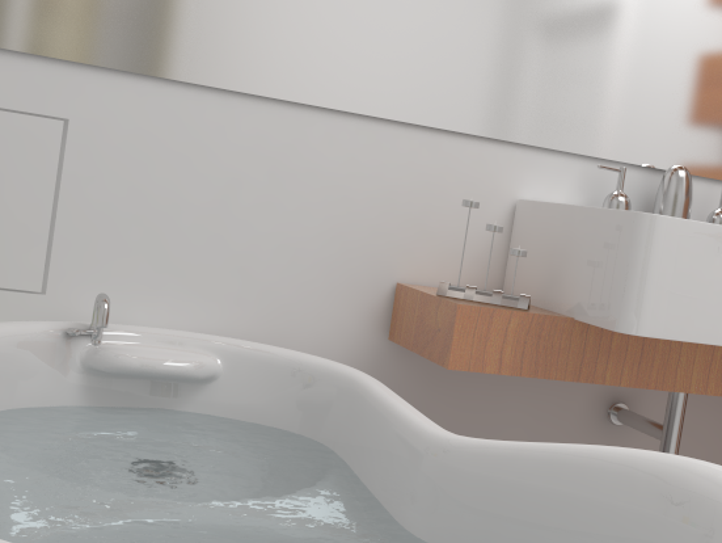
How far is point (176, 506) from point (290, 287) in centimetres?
87

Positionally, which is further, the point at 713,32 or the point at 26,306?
the point at 713,32

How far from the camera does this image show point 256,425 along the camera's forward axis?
7.10 ft

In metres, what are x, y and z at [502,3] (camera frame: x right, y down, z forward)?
(0.30, -0.57, 2.46)

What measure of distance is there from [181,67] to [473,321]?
751 mm

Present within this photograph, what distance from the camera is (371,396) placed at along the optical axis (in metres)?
1.90

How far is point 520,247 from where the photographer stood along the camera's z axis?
2.46m

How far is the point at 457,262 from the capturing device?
2499 mm

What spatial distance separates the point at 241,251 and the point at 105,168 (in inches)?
12.1

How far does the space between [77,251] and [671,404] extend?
1242 mm

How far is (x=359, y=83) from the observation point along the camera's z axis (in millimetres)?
2387

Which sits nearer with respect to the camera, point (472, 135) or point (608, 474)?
point (608, 474)

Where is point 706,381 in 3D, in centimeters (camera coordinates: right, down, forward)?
(70, 22, 229)

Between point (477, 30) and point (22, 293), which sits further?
point (477, 30)

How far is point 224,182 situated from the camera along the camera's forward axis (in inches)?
92.0

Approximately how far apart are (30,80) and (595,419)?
55.3 inches

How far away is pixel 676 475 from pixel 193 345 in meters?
1.21

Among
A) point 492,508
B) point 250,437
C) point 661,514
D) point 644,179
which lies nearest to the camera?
point 661,514

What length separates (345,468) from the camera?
1886 millimetres

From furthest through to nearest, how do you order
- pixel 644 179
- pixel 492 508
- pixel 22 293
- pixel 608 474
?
pixel 644 179 > pixel 22 293 > pixel 492 508 > pixel 608 474

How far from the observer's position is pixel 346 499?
1.71m

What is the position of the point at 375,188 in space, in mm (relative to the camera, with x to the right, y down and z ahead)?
(31, -173, 2428)

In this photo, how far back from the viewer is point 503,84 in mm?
2476
